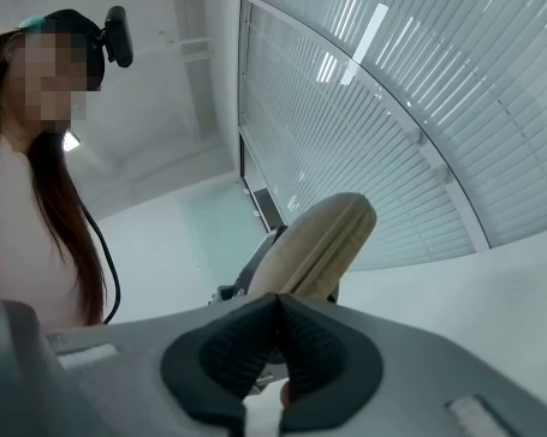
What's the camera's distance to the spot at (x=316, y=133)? Around 68 centimeters.
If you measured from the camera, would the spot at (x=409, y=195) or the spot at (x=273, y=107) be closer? The spot at (x=409, y=195).
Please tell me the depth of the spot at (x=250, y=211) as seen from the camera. Around 246 centimeters.
